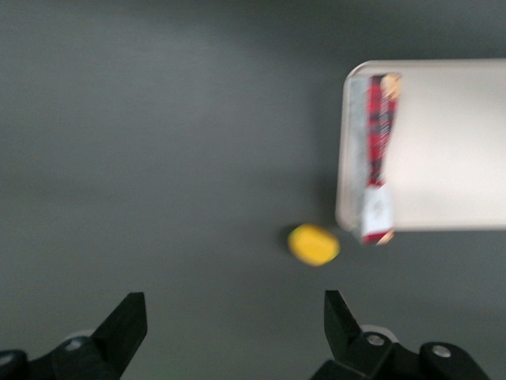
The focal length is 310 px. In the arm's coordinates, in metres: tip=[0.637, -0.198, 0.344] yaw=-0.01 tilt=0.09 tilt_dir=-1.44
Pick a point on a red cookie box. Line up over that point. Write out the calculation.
Red cookie box: at (379, 150)
Going straight down, the gripper lands at: (243, 174)
Error right in the image: about 0.208 m
Error up in the image: about 0.037 m
Image right, in the arm's axes = (cos(yaw), sin(yaw)) = (cos(-0.01), sin(-0.01)) = (1.000, -0.010)
Image up, in the arm's axes = (-sin(yaw), cos(yaw)) = (0.010, 1.000)
Move = error right * image right + error up * image up = 0.208 * (1.000, -0.010) + 0.037 * (0.010, 1.000) = (0.208, 0.035) m
New position = tip + move = (0.637, -0.198) + (0.208, 0.035) = (0.845, -0.163) m
Length of the move = sqrt(0.208^2 + 0.035^2) = 0.211 m
Lined up before the move (within 0.02 m)? 0.211 >= 0.02, so no
